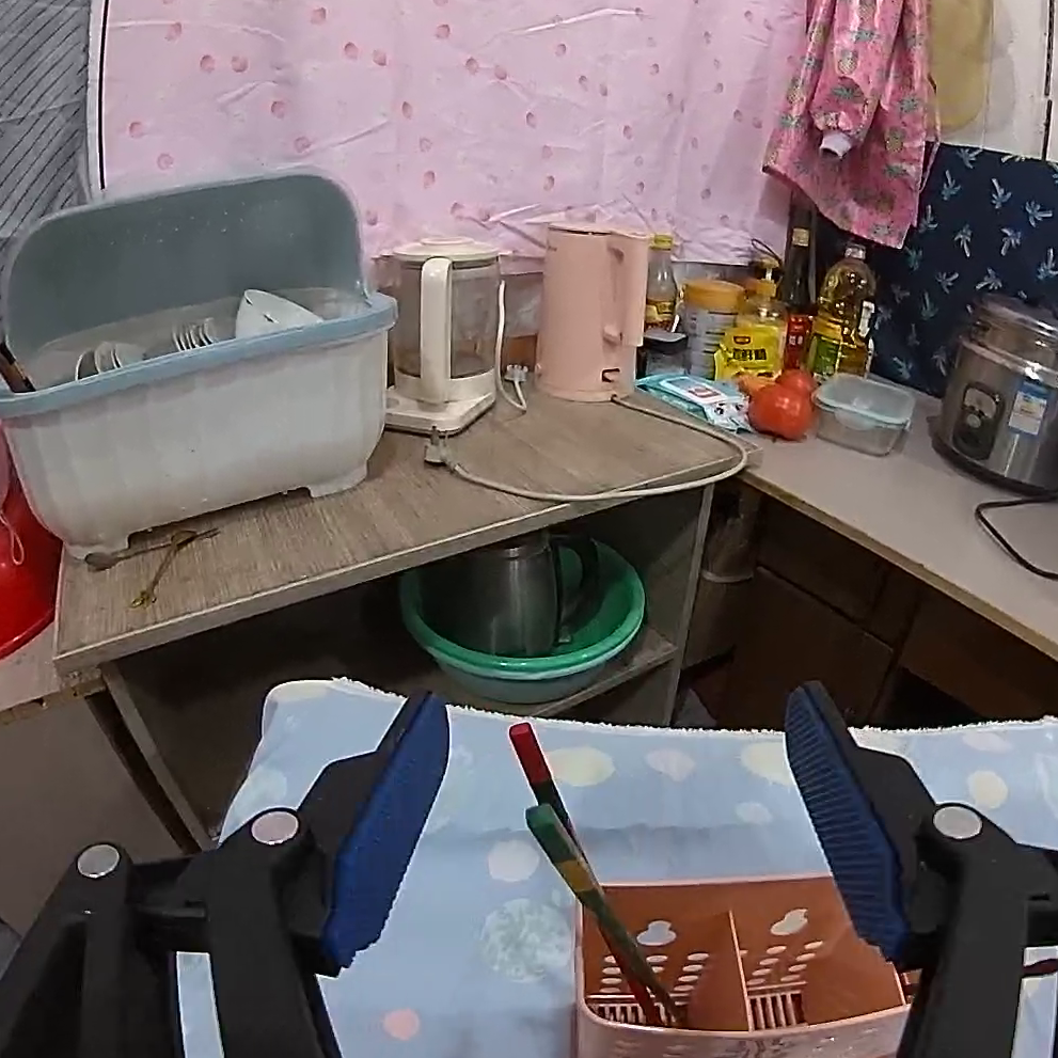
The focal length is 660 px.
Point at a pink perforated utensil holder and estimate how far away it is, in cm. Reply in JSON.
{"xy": [733, 987], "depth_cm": 21.7}
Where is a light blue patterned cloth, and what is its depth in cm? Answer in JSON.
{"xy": [451, 1003], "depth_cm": 27.6}
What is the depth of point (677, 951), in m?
0.246
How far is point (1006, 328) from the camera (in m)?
0.787
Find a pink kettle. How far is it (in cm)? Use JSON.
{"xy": [589, 308], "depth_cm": 85.7}
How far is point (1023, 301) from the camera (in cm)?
82.9
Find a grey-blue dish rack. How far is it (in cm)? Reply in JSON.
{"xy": [195, 394], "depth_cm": 46.7}
